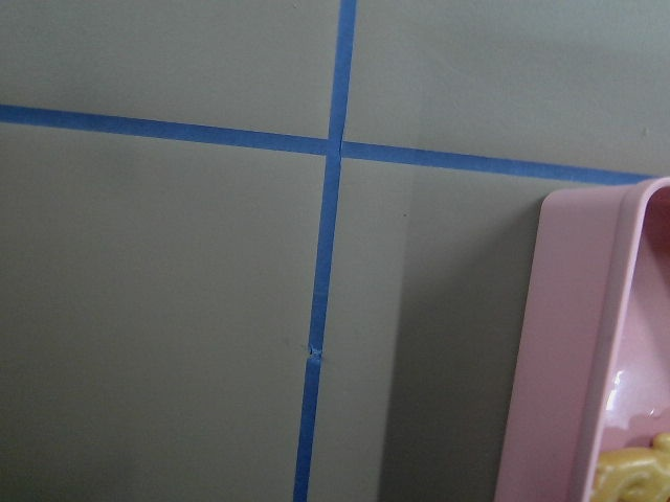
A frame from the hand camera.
Of pixel x=90, y=207 and pixel x=440, y=394, the shallower in depth is pixel x=90, y=207.
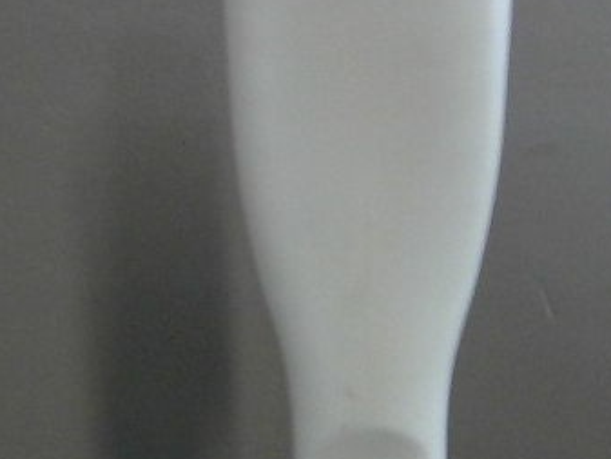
Of pixel x=339, y=332 and pixel x=582, y=120, the shallower in depth is pixel x=339, y=332.
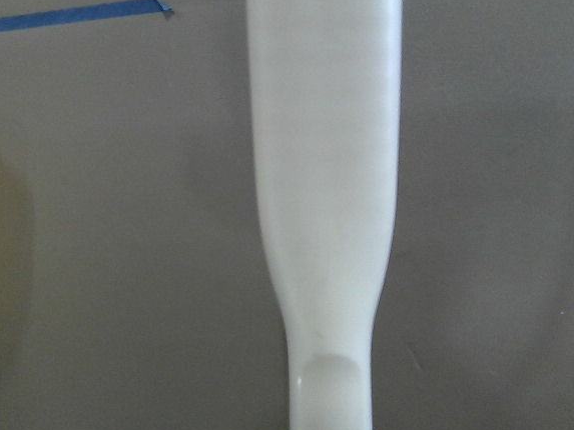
Of pixel x=405, y=257 and pixel x=311, y=388, the shallower in depth is pixel x=311, y=388.
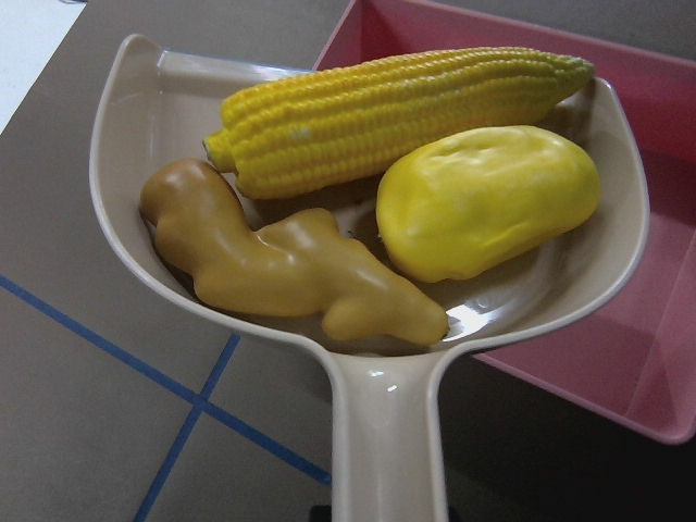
Of pixel x=137, y=365 and pixel x=463, y=278, the shallower in depth is pixel x=463, y=278.
